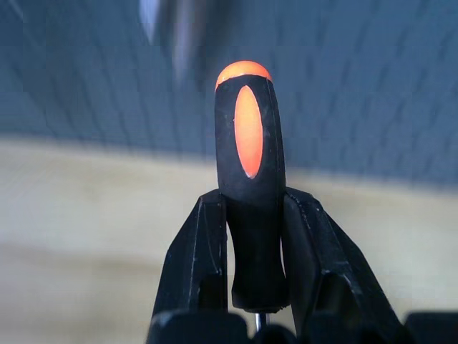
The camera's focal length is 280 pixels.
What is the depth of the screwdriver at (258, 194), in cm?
9.0
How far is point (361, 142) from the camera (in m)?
0.218
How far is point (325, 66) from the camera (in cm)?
17.3
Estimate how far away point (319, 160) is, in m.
0.238
